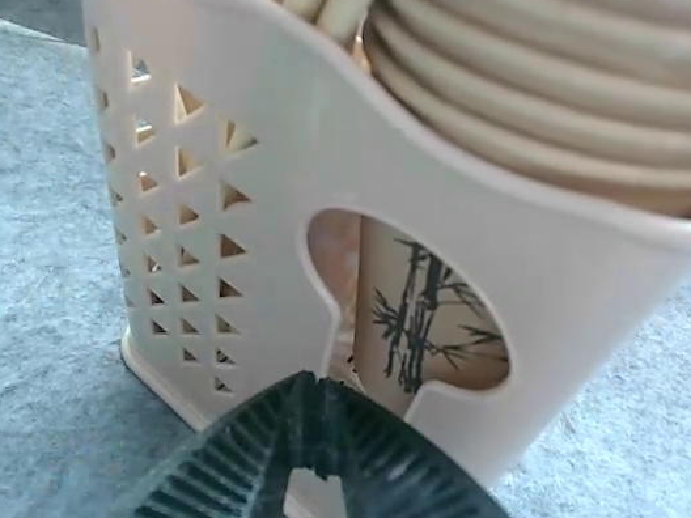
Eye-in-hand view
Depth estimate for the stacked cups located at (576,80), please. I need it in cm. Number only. 7.1
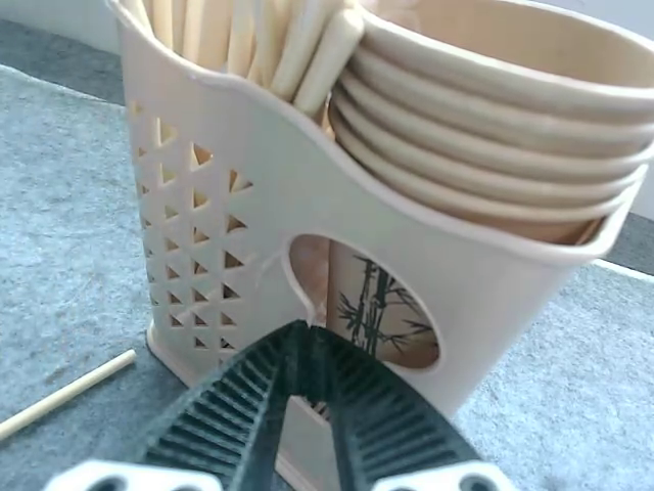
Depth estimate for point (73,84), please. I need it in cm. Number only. 39.7
